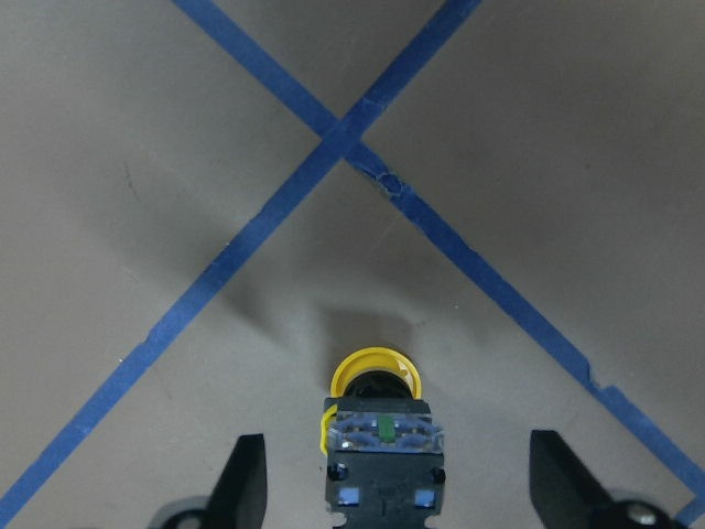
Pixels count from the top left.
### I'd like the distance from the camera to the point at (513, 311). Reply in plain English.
Roughly 218 mm from the viewpoint.

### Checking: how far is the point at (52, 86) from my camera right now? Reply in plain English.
The camera is 197 mm from the point at (52, 86).

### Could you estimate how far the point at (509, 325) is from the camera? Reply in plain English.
That's 220 mm.

